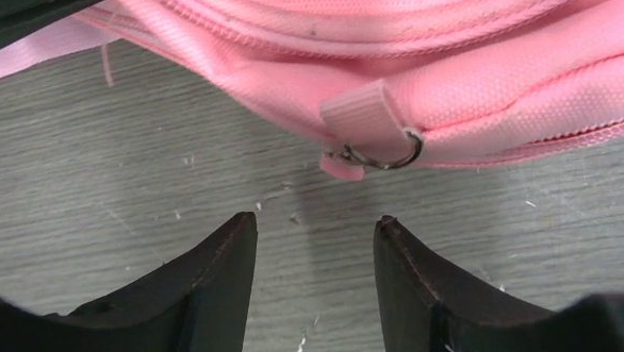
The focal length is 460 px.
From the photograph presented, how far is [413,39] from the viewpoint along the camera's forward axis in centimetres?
8.3

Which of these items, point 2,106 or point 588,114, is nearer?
point 588,114

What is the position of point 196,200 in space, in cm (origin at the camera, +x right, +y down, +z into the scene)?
(-4.6, 1.0, 18.5)

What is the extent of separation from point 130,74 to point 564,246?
0.580ft

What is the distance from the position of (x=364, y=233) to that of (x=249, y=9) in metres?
0.107

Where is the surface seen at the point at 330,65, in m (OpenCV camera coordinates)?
(0.004, -0.021, 0.088)

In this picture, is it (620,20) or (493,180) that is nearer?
(620,20)

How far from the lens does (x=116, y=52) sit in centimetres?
18.6

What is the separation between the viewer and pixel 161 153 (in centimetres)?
18.7

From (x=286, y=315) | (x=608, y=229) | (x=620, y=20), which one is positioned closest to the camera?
(x=620, y=20)

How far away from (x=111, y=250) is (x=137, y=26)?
0.128 m

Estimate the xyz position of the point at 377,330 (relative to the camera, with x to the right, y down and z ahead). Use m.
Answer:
(0.025, 0.059, 0.176)

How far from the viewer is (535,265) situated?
0.531 feet

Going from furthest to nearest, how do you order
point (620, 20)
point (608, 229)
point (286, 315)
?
point (286, 315)
point (608, 229)
point (620, 20)

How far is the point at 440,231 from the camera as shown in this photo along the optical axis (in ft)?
0.549

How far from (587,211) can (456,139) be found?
106mm

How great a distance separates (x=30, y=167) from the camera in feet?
0.655

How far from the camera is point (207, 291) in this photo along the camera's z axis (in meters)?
0.090

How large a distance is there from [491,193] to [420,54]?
0.309 feet

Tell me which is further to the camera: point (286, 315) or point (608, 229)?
point (286, 315)

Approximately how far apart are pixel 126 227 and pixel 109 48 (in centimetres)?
7.4

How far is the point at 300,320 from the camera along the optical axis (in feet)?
0.595

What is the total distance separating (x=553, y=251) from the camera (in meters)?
0.160
